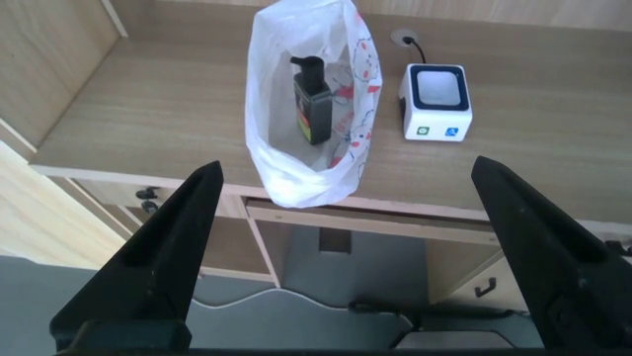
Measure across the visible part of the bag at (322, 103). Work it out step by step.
Physical size ≈ 18.8 cm
Edge pixels: (246, 103), (377, 103)
Apparent size = 377 - 246 = 131 px
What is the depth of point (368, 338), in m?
1.036
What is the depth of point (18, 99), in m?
0.492
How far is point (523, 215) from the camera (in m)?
0.099
